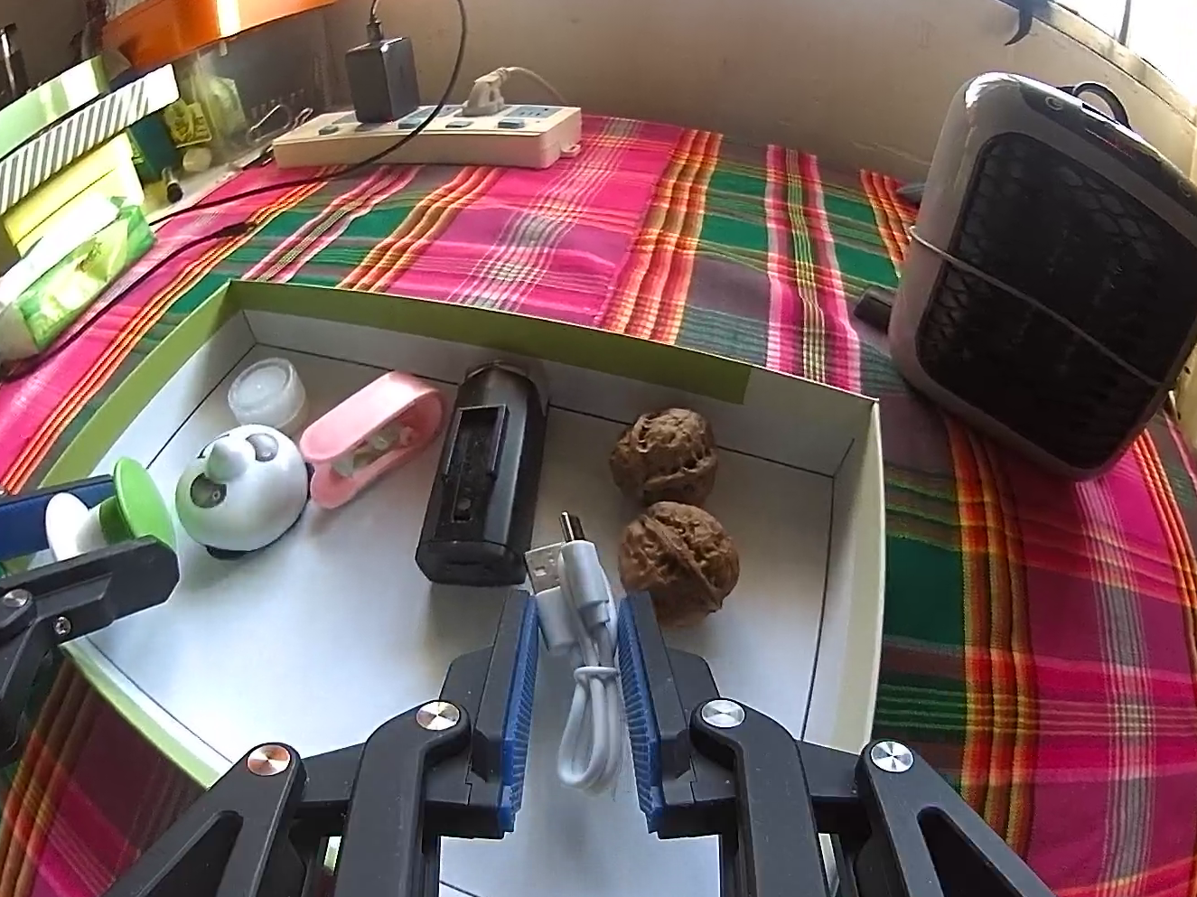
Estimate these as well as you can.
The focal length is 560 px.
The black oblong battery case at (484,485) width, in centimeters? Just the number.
2.7
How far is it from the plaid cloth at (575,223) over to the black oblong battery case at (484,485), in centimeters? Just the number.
18.4
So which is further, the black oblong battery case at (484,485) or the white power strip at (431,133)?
white power strip
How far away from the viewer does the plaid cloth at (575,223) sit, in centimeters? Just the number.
26.7
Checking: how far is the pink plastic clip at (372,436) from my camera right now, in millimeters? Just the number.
155
